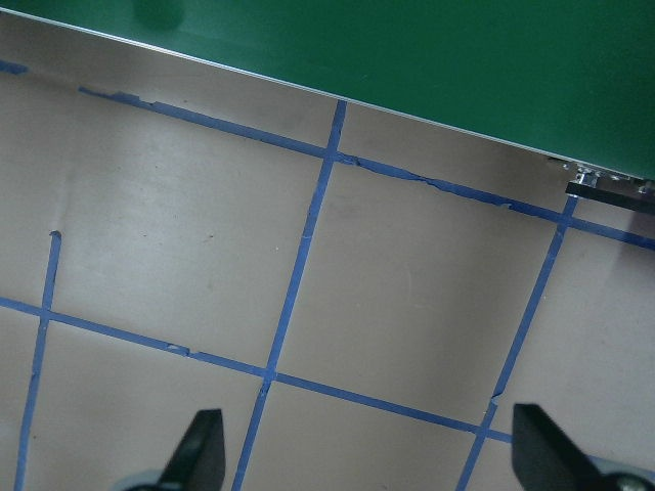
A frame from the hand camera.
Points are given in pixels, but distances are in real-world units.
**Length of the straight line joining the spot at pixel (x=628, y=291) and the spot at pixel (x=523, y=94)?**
approx 24.4 centimeters

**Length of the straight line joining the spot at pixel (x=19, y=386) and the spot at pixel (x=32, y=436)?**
approx 6.2 centimeters

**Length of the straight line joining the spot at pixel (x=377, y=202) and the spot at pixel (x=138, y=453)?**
approx 38.6 centimeters

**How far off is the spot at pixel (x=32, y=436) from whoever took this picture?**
The spot at pixel (x=32, y=436) sits about 53.4 centimeters away.

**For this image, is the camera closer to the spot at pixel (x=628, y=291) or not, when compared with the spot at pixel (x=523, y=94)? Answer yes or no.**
no

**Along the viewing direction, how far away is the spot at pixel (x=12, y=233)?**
Its depth is about 48.8 centimeters.

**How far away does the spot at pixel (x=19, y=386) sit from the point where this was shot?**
52.2 centimeters, roughly.

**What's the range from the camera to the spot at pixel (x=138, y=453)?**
53.4 centimeters, roughly.

